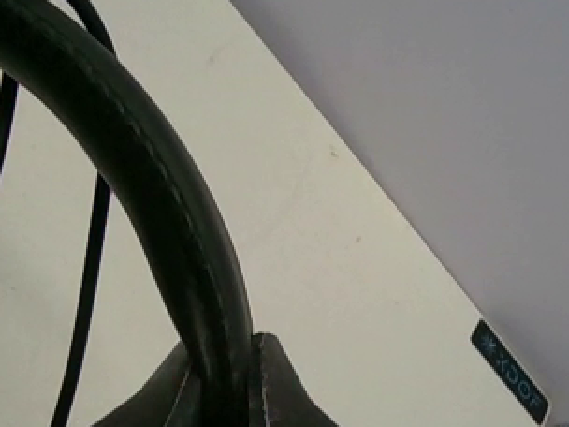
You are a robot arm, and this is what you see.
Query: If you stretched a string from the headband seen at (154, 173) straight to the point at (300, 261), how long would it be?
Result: about 0.469m
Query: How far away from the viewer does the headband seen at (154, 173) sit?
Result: about 0.115m
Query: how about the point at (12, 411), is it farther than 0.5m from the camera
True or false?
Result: false
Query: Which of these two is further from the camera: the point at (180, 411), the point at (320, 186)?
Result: the point at (320, 186)
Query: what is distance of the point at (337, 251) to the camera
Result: about 0.610m
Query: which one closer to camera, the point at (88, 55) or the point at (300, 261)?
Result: the point at (88, 55)
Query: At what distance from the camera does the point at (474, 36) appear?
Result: about 0.574m
